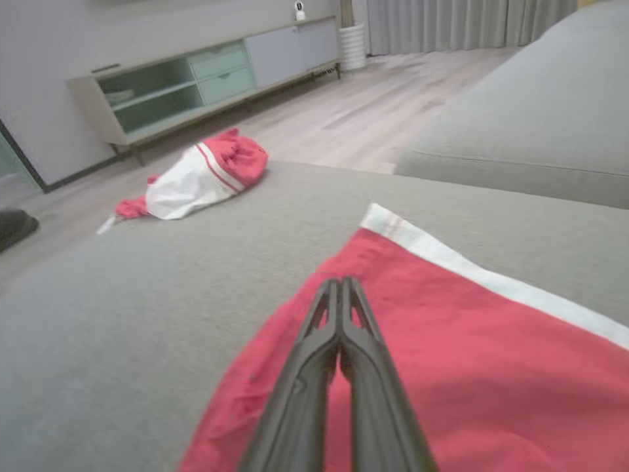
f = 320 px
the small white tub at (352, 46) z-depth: 321.2 cm.
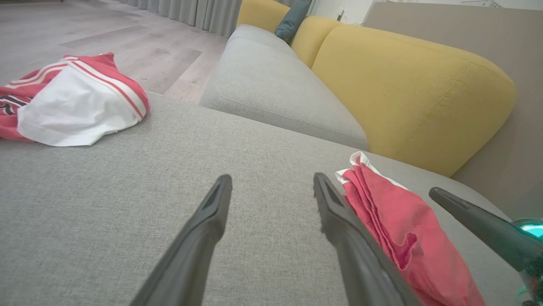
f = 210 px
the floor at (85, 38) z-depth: 140.9 cm.
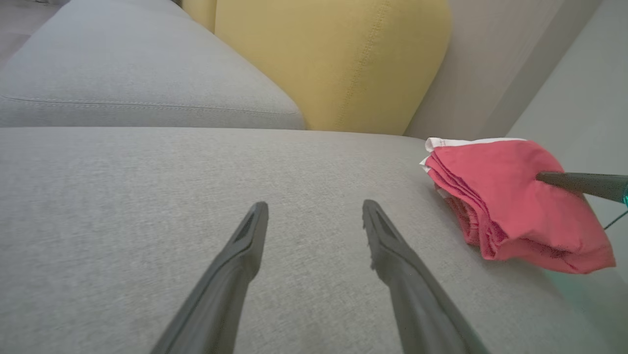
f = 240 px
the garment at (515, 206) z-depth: 23.5 cm.
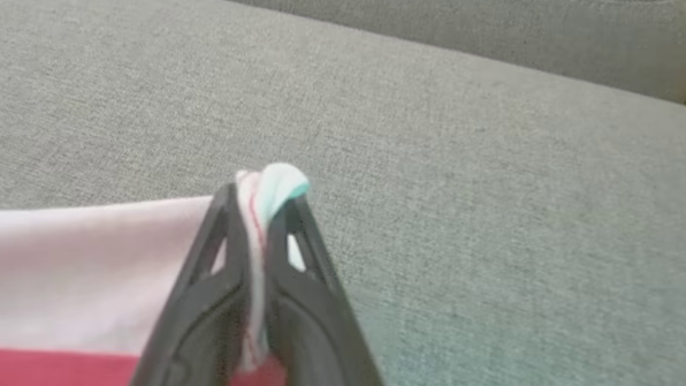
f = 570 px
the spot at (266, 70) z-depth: 21.4 cm.
